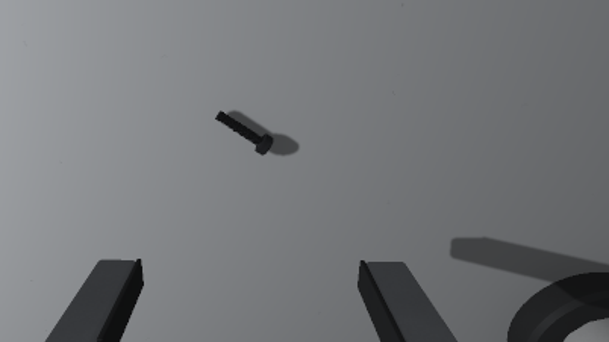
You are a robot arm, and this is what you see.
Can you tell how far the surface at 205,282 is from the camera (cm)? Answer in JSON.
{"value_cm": 25.7}
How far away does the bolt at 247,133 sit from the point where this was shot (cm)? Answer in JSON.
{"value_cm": 21.5}
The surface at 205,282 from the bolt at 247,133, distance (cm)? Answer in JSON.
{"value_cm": 10.6}
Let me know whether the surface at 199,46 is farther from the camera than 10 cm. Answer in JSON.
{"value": true}
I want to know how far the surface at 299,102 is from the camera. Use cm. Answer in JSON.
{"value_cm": 22.2}
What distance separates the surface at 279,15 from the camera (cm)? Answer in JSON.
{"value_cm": 20.4}
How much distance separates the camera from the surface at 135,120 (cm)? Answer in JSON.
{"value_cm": 21.1}
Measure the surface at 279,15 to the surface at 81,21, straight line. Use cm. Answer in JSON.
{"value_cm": 9.9}
